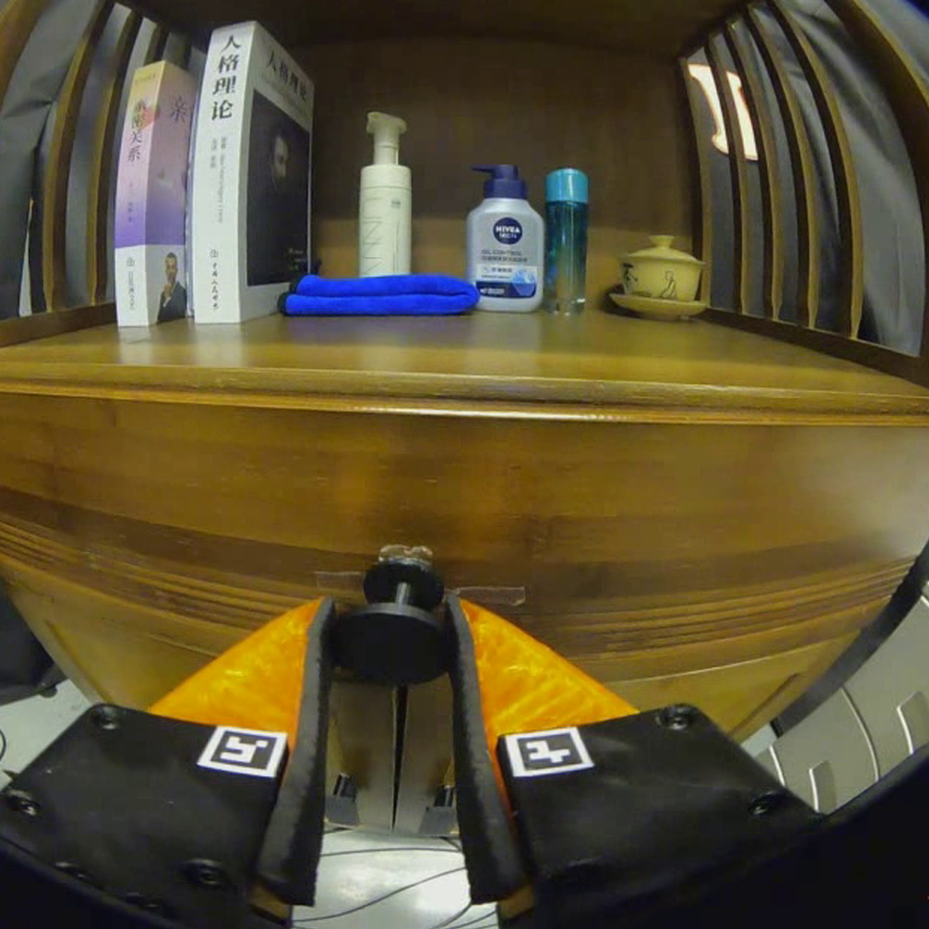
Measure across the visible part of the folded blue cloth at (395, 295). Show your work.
Actual span ≈ 14.0 cm
Opposite edges: (286, 295), (477, 295)
Span in the image = 477 - 286 = 191 px
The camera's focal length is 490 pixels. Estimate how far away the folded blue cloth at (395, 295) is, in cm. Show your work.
Distance from the camera = focal length * actual span / span in the image = 490 * 14.0 / 191 = 35.9 cm
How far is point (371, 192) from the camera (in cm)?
37.6
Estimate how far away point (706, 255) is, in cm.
41.8
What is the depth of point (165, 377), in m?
0.174
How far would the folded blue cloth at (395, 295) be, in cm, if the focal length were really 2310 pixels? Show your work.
Distance from the camera = focal length * actual span / span in the image = 2310 * 14.0 / 191 = 169.3 cm
